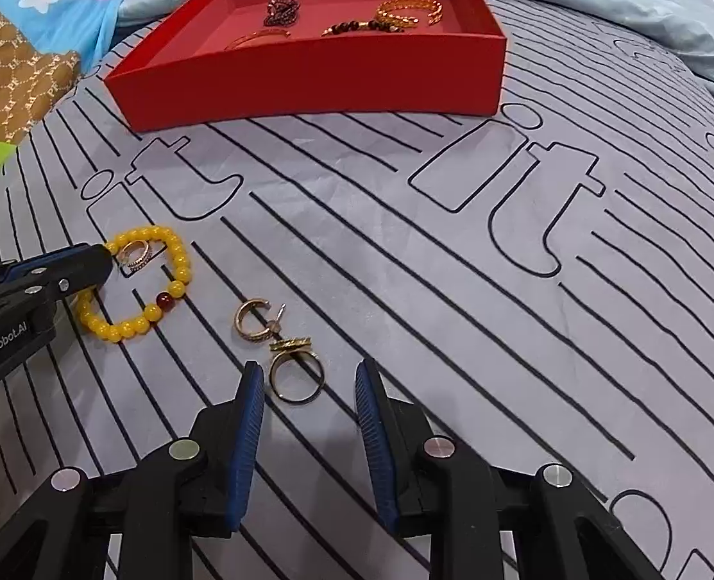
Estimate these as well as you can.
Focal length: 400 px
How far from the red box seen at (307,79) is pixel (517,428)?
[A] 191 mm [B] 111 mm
A

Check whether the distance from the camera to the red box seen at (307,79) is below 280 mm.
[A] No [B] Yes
B

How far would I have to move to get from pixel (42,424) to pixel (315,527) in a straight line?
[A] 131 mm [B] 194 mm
A

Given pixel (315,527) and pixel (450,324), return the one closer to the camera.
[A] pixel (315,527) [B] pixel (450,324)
A

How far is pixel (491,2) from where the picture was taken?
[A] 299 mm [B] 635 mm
A

